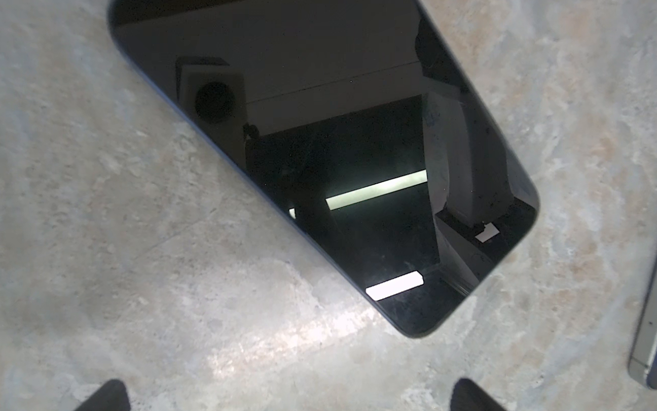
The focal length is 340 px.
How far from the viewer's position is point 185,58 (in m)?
0.09

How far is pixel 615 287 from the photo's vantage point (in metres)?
0.17

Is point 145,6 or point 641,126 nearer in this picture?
point 145,6

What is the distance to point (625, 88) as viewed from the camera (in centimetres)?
14.8

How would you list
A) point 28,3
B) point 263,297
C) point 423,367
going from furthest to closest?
point 423,367 → point 263,297 → point 28,3

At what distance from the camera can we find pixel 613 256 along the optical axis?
168mm

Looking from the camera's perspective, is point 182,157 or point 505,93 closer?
point 182,157

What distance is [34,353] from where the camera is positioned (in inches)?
3.90

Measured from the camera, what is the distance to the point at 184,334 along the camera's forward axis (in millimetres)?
114

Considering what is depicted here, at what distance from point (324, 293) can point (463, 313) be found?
0.06 m

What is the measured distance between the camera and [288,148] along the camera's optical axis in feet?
0.33

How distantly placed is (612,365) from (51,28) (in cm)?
26.5

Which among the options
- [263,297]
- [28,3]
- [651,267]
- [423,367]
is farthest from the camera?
[651,267]

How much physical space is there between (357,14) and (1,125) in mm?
104

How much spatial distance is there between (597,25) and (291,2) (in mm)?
117

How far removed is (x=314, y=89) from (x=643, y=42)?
134mm

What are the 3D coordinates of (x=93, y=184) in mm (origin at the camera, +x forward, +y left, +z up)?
(94, 71, 6)

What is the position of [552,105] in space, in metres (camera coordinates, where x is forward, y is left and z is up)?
(0.139, -0.083, 0.035)

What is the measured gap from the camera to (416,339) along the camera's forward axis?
0.478 feet

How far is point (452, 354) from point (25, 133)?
0.17m

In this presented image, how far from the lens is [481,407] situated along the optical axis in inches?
3.35

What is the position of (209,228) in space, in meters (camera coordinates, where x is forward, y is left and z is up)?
(0.108, 0.040, -0.007)

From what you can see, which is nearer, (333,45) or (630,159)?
(333,45)
